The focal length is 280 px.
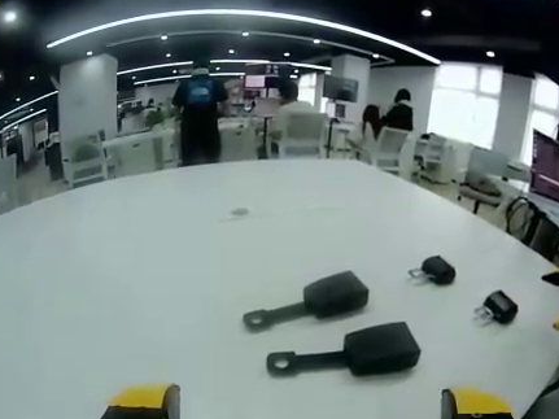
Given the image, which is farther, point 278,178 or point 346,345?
point 278,178

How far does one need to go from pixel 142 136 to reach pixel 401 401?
138.05 inches

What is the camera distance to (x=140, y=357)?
0.237 meters

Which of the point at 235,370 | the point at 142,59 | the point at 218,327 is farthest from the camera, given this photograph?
the point at 142,59

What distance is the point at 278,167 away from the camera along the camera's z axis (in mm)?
1096

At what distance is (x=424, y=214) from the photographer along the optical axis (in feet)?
2.239

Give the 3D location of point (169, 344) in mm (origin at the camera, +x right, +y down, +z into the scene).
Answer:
(-126, 142, 260)

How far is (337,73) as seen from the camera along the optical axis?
606.3 cm

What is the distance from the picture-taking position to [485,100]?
377.7 cm

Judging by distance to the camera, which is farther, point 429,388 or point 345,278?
point 345,278

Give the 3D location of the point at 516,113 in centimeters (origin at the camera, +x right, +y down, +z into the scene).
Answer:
(389.8, -192.1, 320.1)

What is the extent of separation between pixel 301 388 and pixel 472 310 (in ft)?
0.930

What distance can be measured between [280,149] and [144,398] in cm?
288.6

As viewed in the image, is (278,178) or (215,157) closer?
(278,178)

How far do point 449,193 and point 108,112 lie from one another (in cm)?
587.2

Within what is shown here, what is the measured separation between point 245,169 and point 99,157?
2.560m

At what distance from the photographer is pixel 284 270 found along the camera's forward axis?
407 mm

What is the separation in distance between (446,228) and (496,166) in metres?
3.340

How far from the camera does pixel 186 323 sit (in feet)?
0.959

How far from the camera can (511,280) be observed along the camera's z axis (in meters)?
0.381

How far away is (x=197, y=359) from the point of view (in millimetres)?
243

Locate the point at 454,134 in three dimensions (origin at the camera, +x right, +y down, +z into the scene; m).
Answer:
(3.338, -1.648, 4.497)

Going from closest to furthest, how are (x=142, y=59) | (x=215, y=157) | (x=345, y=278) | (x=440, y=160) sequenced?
1. (x=345, y=278)
2. (x=215, y=157)
3. (x=440, y=160)
4. (x=142, y=59)
